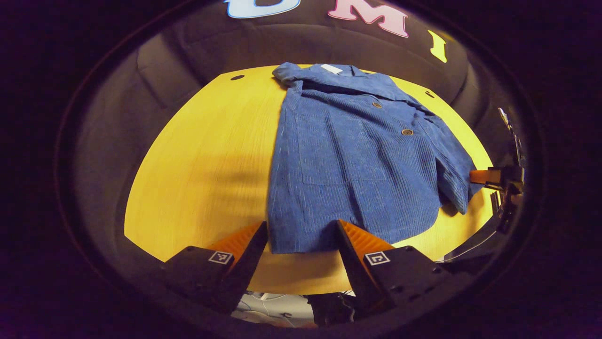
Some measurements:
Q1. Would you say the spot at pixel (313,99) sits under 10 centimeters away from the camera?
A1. no

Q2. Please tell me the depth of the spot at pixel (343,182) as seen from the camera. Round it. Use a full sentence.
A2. The z-distance from the camera to the spot at pixel (343,182) is 15 centimeters.

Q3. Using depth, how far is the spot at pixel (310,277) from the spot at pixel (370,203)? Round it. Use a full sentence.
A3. The straight-line distance between the spot at pixel (310,277) and the spot at pixel (370,203) is 10 centimeters.

